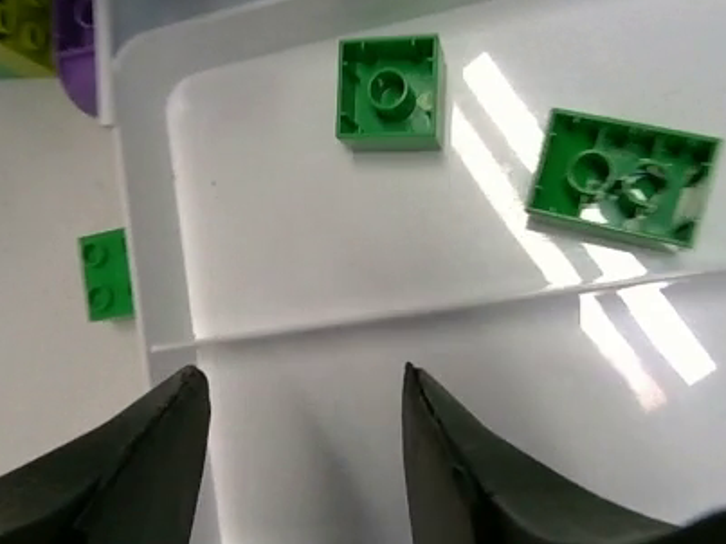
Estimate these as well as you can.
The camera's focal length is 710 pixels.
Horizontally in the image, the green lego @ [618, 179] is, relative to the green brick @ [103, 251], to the right.
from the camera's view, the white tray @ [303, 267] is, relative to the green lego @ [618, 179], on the left.
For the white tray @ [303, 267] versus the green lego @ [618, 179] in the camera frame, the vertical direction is down.
